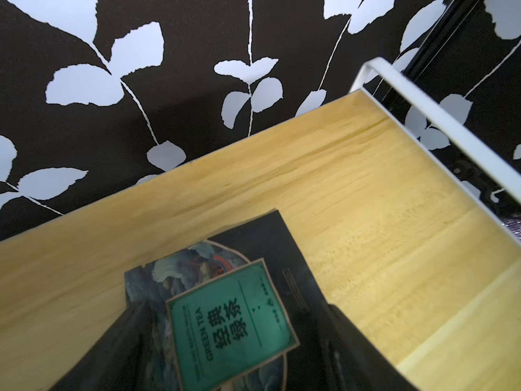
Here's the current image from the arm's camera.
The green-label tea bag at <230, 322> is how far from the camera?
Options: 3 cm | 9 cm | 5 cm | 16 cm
9 cm

